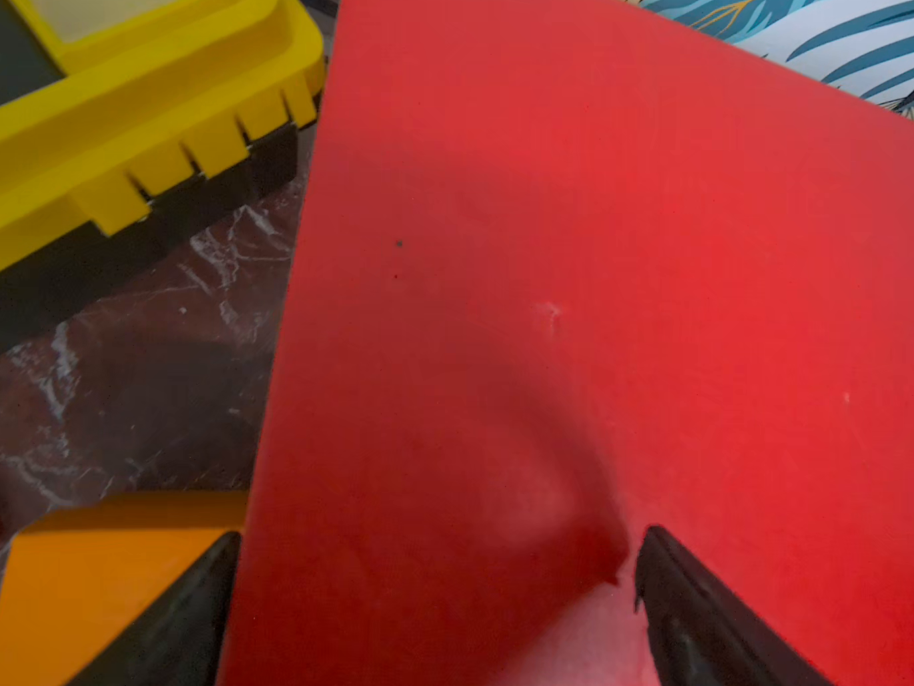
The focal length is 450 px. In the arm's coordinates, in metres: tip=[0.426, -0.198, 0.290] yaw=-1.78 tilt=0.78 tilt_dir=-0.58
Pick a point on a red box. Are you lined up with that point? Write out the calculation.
Red box: at (636, 240)
Where the gripper would land if lowered vertically: (444, 546)
Offset right in the picture: about 0.055 m
Offset up in the picture: about 0.069 m
Picture right, in the arm's axes = (cos(yaw), sin(yaw)) = (cos(-1.78), sin(-1.78)) = (-0.208, -0.978)
Picture up, in the arm's axes = (-sin(yaw), cos(yaw)) = (0.978, -0.208)
Move = offset right * picture right + offset up * picture up = 0.055 * (-0.208, -0.978) + 0.069 * (0.978, -0.208) = (0.056, -0.068) m
New position = tip + move = (0.426, -0.198) + (0.056, -0.068) = (0.482, -0.266) m
Length of the move = sqrt(0.056^2 + (-0.068)^2) = 0.088 m
Lined up (within 0.02 m)? 0.088 >= 0.02, so no
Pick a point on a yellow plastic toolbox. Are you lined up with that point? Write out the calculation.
Yellow plastic toolbox: at (47, 103)
Where the gripper would land if lowered vertically: (444, 546)
Offset right in the picture: about -0.128 m
Offset up in the picture: about 0.134 m
Picture right, in the arm's axes = (cos(yaw), sin(yaw)) = (cos(-1.78), sin(-1.78)) = (-0.208, -0.978)
Picture up, in the arm's axes = (-sin(yaw), cos(yaw)) = (0.978, -0.208)
Move = offset right * picture right + offset up * picture up = -0.128 * (-0.208, -0.978) + 0.134 * (0.978, -0.208) = (0.158, 0.097) m
New position = tip + move = (0.426, -0.198) + (0.158, 0.097) = (0.584, -0.101) m
Length of the move = sqrt(0.158^2 + 0.097^2) = 0.185 m
Lined up (within 0.02 m)? 0.185 >= 0.02, so no
